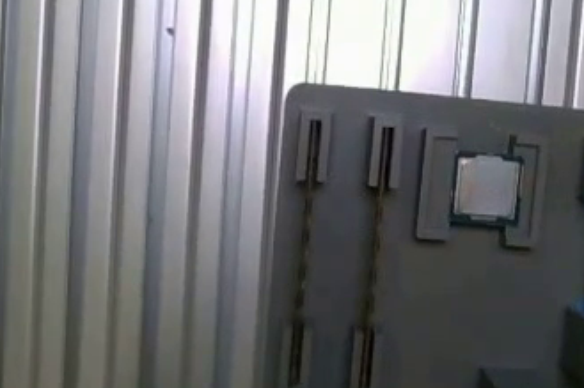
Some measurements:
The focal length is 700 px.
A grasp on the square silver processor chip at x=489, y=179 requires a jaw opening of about 32 millimetres.
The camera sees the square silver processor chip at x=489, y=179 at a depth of 359 millimetres.
